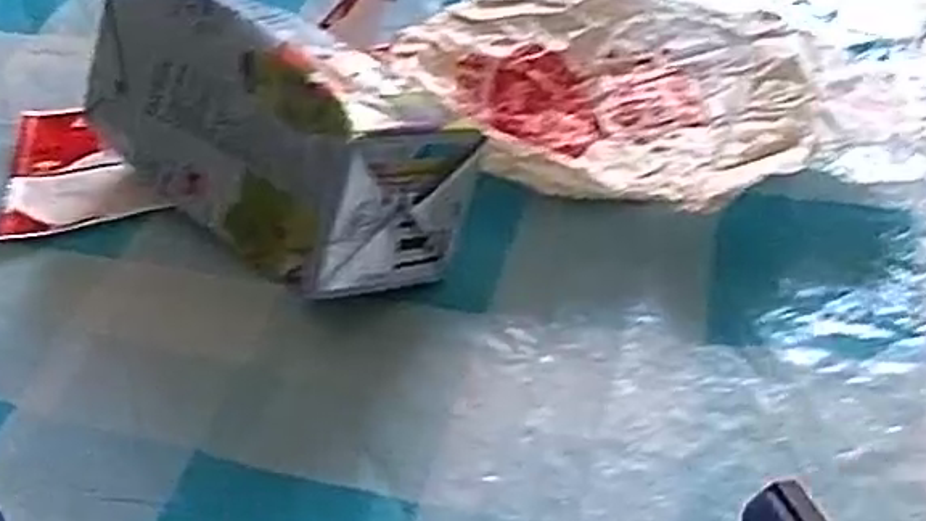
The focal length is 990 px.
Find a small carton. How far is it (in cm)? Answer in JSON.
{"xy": [280, 137], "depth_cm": 24.9}
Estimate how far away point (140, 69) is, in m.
0.287
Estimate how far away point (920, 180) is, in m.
0.254
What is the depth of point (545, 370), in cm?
23.0
